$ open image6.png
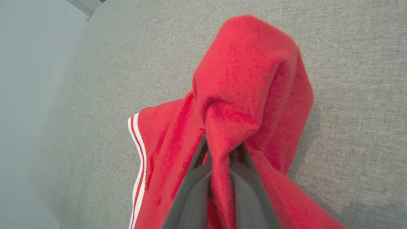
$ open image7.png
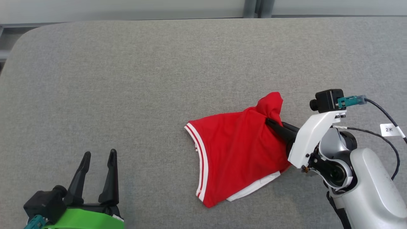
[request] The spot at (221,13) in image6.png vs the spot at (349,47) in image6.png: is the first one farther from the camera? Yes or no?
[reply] Yes
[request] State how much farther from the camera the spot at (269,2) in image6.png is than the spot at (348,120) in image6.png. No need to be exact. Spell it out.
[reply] Seventy-three millimetres
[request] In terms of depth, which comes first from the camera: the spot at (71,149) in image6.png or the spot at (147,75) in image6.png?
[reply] The spot at (147,75) in image6.png
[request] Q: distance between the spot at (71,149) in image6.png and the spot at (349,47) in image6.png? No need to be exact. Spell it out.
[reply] Three hundred ninety-four millimetres
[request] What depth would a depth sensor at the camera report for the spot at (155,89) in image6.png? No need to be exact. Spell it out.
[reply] Two hundred sixty-seven millimetres
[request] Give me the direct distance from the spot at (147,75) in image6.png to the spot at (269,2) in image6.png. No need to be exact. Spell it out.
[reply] One hundred seventy millimetres
